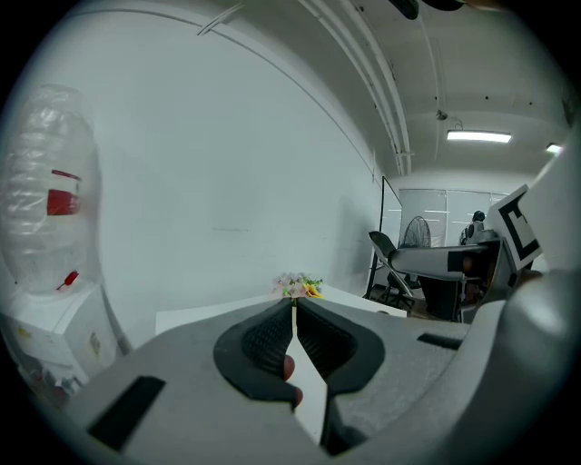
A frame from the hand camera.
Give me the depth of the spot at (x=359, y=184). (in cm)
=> 157.4 cm.
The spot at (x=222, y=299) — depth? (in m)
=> 0.547 m.
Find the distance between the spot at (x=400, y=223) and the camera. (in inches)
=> 80.6 in.
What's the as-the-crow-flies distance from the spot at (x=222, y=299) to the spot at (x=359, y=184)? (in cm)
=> 178.3 cm.
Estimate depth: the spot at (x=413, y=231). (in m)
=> 1.371 m.
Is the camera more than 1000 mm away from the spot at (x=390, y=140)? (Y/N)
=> Y.
